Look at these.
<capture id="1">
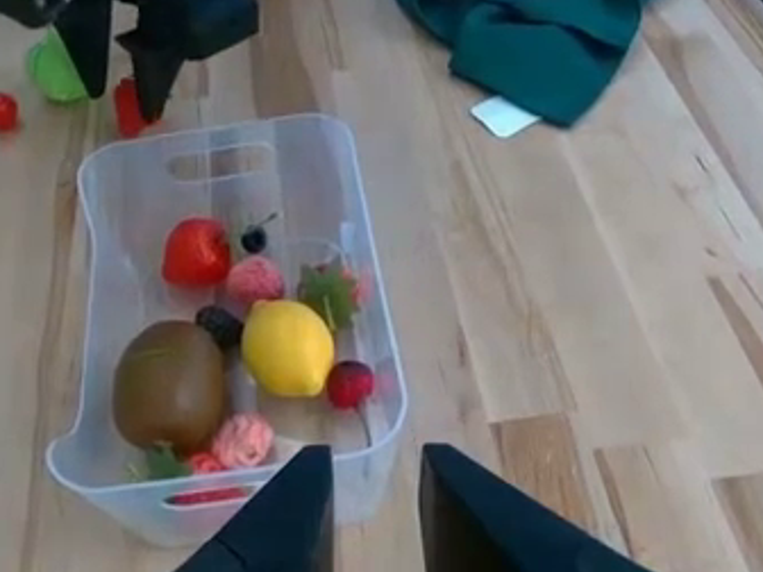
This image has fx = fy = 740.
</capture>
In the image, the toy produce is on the left.
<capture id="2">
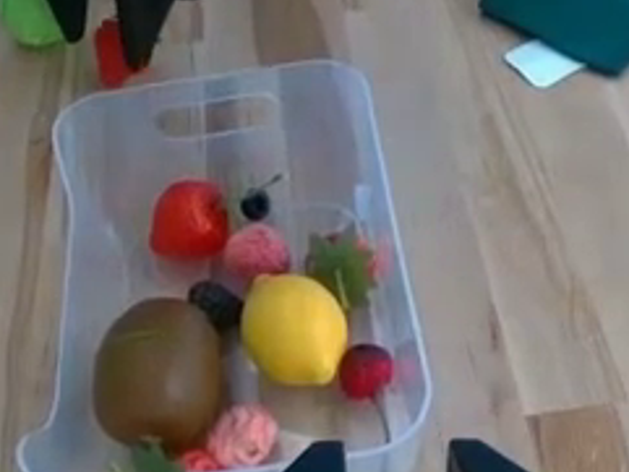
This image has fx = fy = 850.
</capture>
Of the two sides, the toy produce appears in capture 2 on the left.
